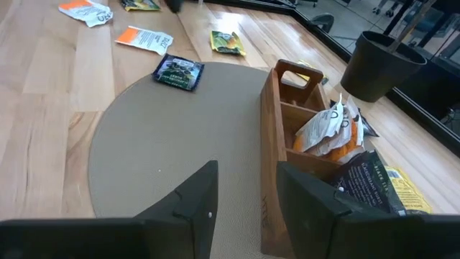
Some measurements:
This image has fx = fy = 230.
How far is the dark packet near 177,72 from the fingertips, broken down into sideways, up-down and forward-back? No need to be exact.
=> Left 0.09 m, up 0.02 m, forward 0.26 m
Estimate how far from the lens the brown wooden box near 280,106 is. No need to be exact.
=> 0.27 m
Would the gripper have to move left or right to meet the brown wooden box near 280,106?
=> Right
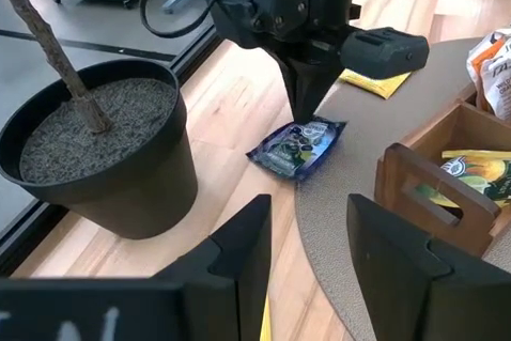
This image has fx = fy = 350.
Estimate how far from the lens the wooden box near 463,128 is. No need to be exact.
=> 0.25 m
Would the gripper have to move left or right to meet the plant pot near 135,197?
=> Left
